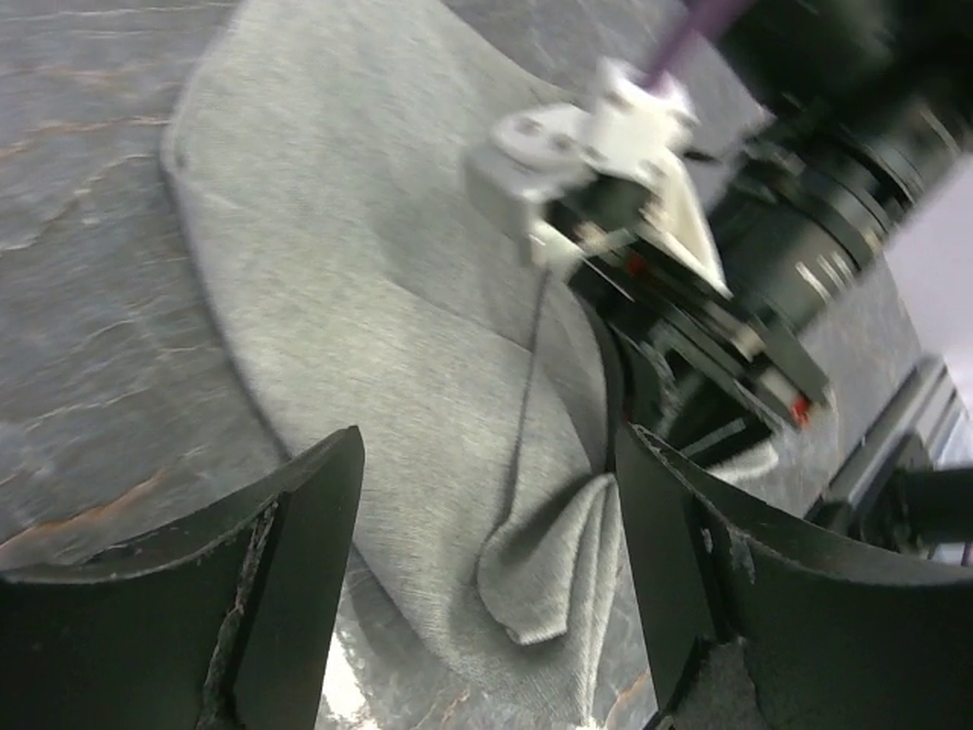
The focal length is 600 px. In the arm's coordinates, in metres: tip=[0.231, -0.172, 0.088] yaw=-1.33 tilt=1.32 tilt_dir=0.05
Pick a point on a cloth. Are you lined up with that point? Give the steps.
Cloth: at (373, 304)
Going straight down, the gripper lands at: (357, 490)
Offset right in the picture: about -0.001 m
Offset up in the picture: about 0.070 m
Picture right, in the arm's axes = (cos(yaw), sin(yaw)) = (cos(-1.33), sin(-1.33)) = (0.238, -0.971)
Picture up, in the arm's axes = (-sin(yaw), cos(yaw)) = (0.971, 0.238)
Move = offset right * picture right + offset up * picture up = -0.001 * (0.238, -0.971) + 0.070 * (0.971, 0.238) = (0.068, 0.018) m
Goal = tip + move = (0.231, -0.172) + (0.068, 0.018) = (0.299, -0.154) m
Distance to move = sqrt(0.068^2 + 0.018^2) = 0.070 m
Lined up (within 0.02 m)? 0.070 >= 0.02, so no
